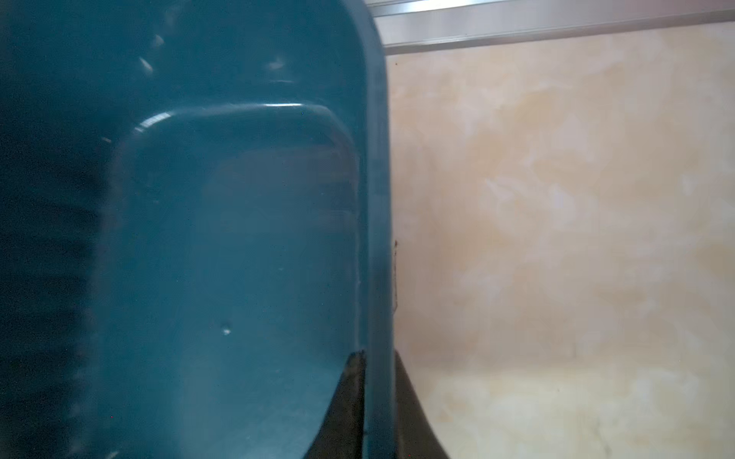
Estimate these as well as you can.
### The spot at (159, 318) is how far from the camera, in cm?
13.1 centimeters.

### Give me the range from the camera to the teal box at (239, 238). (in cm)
12.9 centimeters.

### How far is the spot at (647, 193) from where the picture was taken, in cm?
11.6 centimeters.

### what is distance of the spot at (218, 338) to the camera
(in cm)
12.9 centimeters.

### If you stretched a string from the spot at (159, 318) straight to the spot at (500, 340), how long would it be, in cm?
16.6 centimeters.

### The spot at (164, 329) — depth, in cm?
13.0 centimeters.

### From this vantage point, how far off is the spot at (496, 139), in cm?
13.2 centimeters.

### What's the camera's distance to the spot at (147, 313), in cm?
13.1 centimeters.

